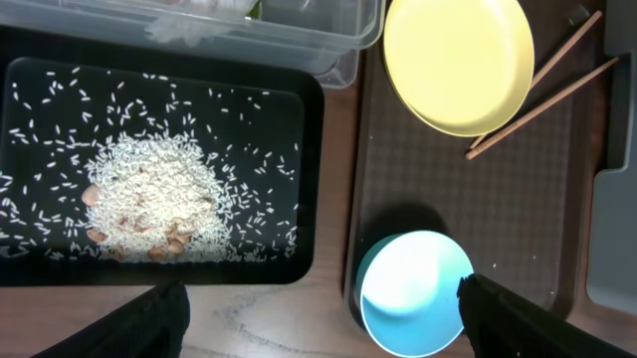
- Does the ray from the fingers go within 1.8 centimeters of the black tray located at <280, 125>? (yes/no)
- no
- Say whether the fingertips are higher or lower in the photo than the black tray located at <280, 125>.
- The fingertips are lower in the photo.
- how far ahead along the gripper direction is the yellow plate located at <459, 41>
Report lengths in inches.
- Something like 12.7 inches.
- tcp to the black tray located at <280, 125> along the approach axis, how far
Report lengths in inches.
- 9.3 inches from the fingertips.
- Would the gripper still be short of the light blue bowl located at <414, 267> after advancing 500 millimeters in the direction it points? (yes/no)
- no
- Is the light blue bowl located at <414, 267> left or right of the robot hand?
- Confirmed: right.
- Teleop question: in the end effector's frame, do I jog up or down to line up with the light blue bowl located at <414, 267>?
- It's down.
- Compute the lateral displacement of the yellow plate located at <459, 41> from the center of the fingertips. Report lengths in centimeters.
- Best guess: 15.6 centimeters right.
